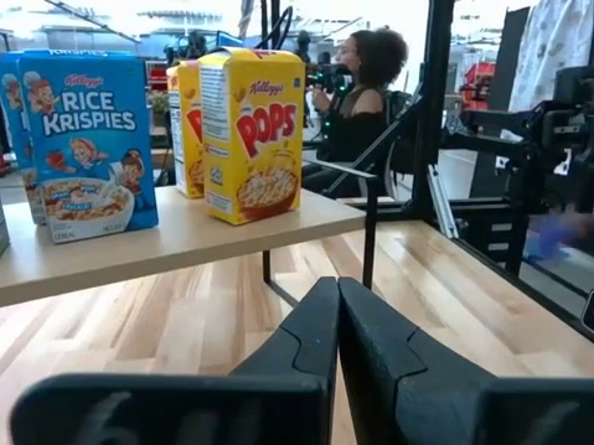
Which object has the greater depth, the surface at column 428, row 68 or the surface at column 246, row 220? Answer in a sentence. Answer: It's the surface at column 428, row 68.
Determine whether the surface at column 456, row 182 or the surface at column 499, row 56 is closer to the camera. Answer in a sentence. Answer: Pretty sure it's the surface at column 499, row 56.
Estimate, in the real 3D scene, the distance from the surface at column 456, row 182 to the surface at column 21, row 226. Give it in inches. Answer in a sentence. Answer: They're about 172.2 in apart.
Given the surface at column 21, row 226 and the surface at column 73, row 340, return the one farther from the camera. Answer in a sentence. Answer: The surface at column 73, row 340 lies farther out.
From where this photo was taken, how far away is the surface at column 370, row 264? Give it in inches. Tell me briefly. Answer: Estimated at 14.1 in.
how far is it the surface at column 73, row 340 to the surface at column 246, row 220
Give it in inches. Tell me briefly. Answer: About 10.0 in apart.
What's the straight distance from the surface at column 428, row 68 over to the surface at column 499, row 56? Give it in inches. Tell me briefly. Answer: Around 141.5 in, point to point.
